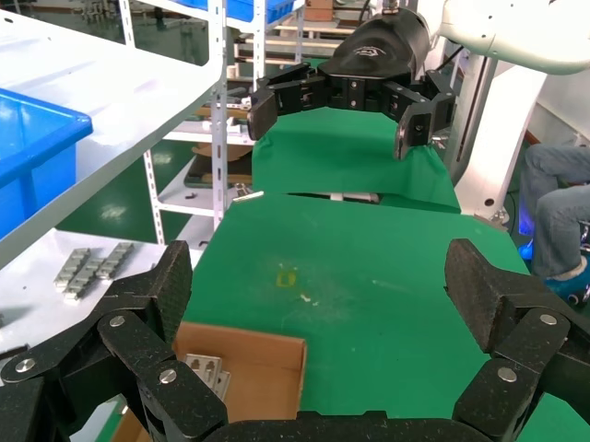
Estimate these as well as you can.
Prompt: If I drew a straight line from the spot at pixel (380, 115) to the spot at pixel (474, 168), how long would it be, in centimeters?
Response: 73.5 cm

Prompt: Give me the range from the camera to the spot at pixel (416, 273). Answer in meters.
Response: 0.717 m

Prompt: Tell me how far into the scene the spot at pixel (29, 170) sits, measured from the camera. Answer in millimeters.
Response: 295 mm

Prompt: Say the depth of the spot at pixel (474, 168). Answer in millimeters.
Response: 1916 mm

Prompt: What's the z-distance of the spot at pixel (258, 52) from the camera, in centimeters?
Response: 123.3 cm

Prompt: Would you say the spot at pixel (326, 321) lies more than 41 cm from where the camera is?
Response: yes

